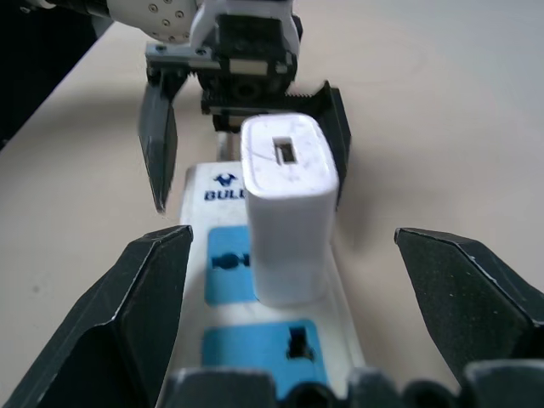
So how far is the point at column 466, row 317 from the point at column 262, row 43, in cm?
14.5 centimetres
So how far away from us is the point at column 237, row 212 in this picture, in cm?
13.9 centimetres
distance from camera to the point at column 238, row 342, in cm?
9.8 centimetres
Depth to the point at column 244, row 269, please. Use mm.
117 millimetres
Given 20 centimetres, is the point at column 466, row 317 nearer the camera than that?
yes
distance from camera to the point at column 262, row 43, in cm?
16.3 centimetres
